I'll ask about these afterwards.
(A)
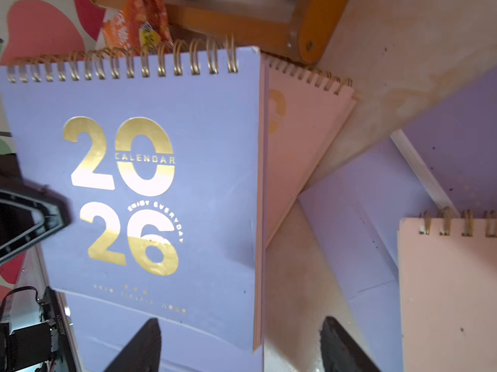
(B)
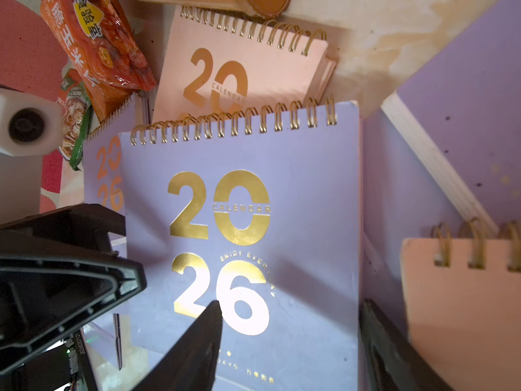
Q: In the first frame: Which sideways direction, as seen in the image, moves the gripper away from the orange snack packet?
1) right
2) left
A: 1
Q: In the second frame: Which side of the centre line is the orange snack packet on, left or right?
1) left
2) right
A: 1
